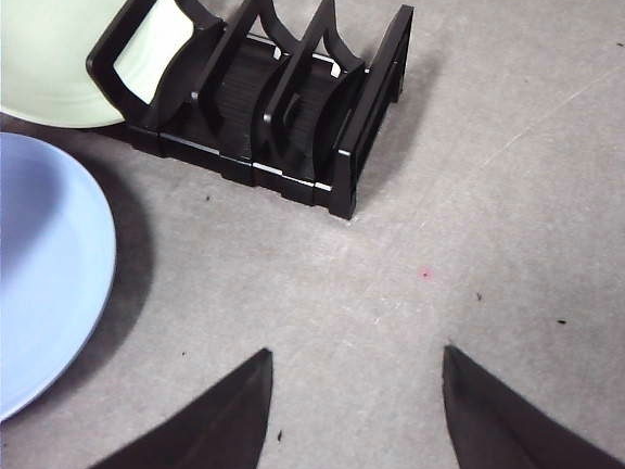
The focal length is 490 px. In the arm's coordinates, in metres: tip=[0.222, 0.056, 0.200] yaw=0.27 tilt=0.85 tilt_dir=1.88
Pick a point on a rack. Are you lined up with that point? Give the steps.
Rack: pixel (281, 108)
Where the gripper would land if it went straight down: (365, 440)
Gap right in the image ≈ -0.048 m
Gap up in the image ≈ 0.169 m
Image right, in the arm's axes = (cos(yaw), sin(yaw)) = (cos(0.27), sin(0.27)) = (0.964, 0.267)
Image up, in the arm's axes = (-sin(yaw), cos(yaw)) = (-0.267, 0.964)
Move = gap right × image right + gap up × image up = -0.048 × (0.964, 0.267) + 0.169 × (-0.267, 0.964) = (-0.091, 0.150) m
New position = tip + move = (0.222, 0.056) + (-0.091, 0.150) = (0.131, 0.206) m
Length of the move = √((-0.091)² + 0.150²) = 0.175 m
Lined up (within 0.02 m)? 0.175 ≥ 0.02, so no
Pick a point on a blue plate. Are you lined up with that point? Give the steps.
Blue plate: pixel (45, 269)
Where the gripper would land if it went straight down: (365, 440)
Gap right in the image ≈ -0.206 m
Gap up in the image ≈ 0.099 m
Image right, in the arm's axes = (cos(yaw), sin(yaw)) = (cos(0.27), sin(0.27)) = (0.964, 0.267)
Image up, in the arm's axes = (-sin(yaw), cos(yaw)) = (-0.267, 0.964)
Move = gap right × image right + gap up × image up = -0.206 × (0.964, 0.267) + 0.099 × (-0.267, 0.964) = (-0.225, 0.040) m
New position = tip + move = (0.222, 0.056) + (-0.225, 0.040) = (-0.003, 0.096) m
Length of the move = √((-0.225)² + 0.040²) = 0.229 m
Lined up (within 0.02 m)? 0.229 ≥ 0.02, so no
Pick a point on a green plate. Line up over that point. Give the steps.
Green plate: pixel (55, 64)
Where the gripper would land if it went straight down: (365, 440)
Gap right in the image ≈ -0.203 m
Gap up in the image ≈ 0.221 m
Image right, in the arm's axes = (cos(yaw), sin(yaw)) = (cos(0.27), sin(0.27)) = (0.964, 0.267)
Image up, in the arm's axes = (-sin(yaw), cos(yaw)) = (-0.267, 0.964)
Move = gap right × image right + gap up × image up = -0.203 × (0.964, 0.267) + 0.221 × (-0.267, 0.964) = (-0.255, 0.159) m
New position = tip + move = (0.222, 0.056) + (-0.255, 0.159) = (-0.033, 0.215) m
Length of the move = √((-0.255)² + 0.159²) = 0.301 m
Already lined up (within 0.02 m)? 0.301 ≥ 0.02, so no
